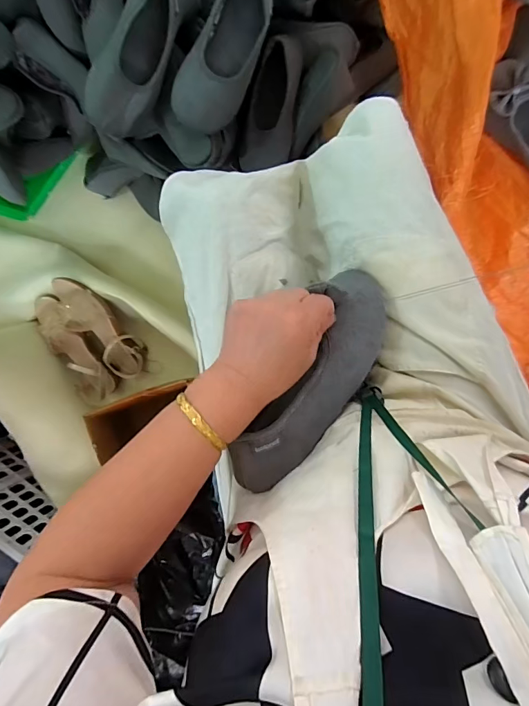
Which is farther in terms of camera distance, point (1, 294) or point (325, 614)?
point (1, 294)

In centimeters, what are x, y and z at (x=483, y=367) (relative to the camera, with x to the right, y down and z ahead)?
(21.5, 1.4, 38.4)

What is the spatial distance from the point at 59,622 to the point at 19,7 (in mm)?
844

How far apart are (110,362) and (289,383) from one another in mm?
633

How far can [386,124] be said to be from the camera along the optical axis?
1.321 feet

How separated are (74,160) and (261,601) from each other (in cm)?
99.2

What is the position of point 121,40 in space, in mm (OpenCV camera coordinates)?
(-204, -447, 574)

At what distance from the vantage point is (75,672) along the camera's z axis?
228mm

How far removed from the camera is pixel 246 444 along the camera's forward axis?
1.174ft

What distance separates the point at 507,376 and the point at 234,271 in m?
0.30

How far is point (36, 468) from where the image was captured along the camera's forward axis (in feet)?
2.77

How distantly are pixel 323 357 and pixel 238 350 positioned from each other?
0.294 ft

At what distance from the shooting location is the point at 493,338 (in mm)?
399

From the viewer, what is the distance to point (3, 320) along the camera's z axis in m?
0.95

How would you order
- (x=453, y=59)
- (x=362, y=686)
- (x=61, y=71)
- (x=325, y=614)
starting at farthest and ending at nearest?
(x=61, y=71), (x=453, y=59), (x=325, y=614), (x=362, y=686)

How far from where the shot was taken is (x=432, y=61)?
574 millimetres

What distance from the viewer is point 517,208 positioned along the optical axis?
2.177 ft

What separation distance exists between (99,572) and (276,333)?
0.694 feet

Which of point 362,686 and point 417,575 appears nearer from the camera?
point 362,686

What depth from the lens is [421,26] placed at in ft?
1.85

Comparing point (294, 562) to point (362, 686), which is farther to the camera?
point (294, 562)

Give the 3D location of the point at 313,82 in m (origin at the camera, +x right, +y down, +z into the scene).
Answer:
(0.088, -0.481, 0.701)

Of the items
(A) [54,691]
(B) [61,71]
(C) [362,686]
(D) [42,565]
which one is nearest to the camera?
(C) [362,686]
